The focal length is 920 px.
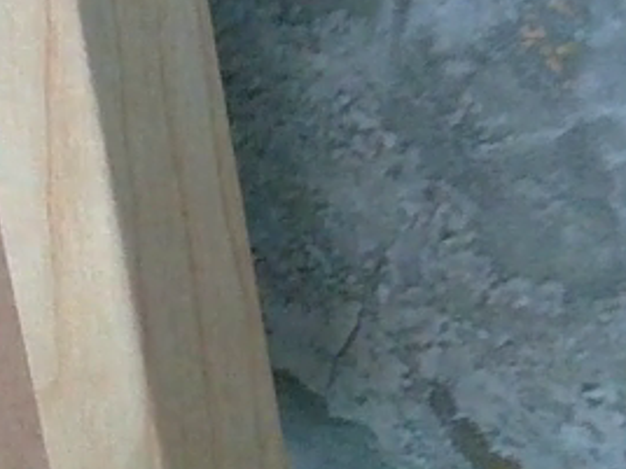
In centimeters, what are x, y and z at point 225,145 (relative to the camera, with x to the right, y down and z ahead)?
(-0.8, -0.8, 8.0)

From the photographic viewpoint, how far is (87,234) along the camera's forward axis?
0.233 ft

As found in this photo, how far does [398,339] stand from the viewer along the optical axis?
93 mm

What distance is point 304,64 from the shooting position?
3.69 inches

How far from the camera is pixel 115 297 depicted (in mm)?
70

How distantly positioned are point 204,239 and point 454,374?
0.099 feet

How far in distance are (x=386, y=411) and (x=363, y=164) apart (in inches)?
1.02

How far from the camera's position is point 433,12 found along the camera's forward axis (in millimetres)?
85

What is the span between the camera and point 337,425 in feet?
0.328

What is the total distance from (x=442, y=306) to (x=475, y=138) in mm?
16

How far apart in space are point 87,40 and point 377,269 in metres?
0.038

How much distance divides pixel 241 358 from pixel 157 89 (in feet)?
0.077

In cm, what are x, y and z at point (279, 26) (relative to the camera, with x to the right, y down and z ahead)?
(-0.4, -2.1, 9.4)

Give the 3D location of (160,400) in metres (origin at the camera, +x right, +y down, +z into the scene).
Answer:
(-0.012, 0.013, 0.070)

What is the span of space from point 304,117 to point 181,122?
22 mm

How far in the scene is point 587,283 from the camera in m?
0.082

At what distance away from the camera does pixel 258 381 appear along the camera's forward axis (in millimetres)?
79

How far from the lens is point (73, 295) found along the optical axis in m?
0.073
